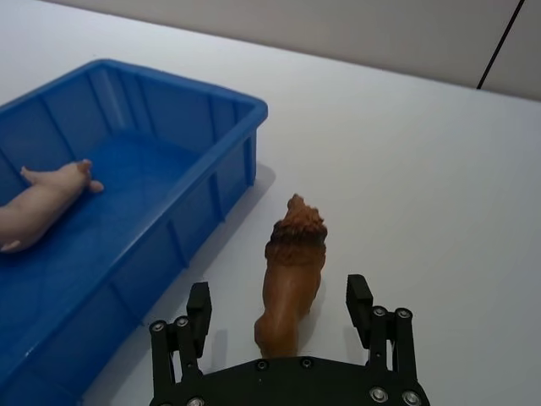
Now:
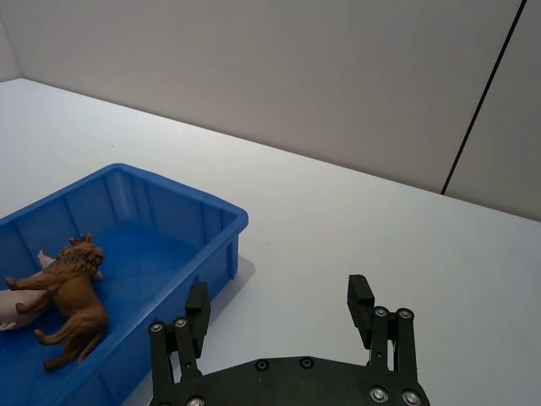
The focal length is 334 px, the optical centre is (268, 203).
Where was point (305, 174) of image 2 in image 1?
[321, 75]
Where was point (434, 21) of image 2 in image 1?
out of view
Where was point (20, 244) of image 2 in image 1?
out of view
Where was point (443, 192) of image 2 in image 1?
[479, 86]
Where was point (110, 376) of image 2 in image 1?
[122, 289]
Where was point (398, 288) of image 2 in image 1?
[439, 187]
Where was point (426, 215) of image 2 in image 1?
[464, 111]
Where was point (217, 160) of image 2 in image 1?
[218, 64]
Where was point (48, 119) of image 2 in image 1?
[16, 30]
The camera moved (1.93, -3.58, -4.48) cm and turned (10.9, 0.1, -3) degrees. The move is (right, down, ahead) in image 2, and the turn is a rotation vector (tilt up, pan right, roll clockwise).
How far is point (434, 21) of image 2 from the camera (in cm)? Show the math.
Same point in image 1: out of view, so can't triangulate
Depth: about 38.8 cm
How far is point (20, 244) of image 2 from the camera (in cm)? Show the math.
Same point in image 1: out of view, so can't triangulate
Depth: about 29.4 cm
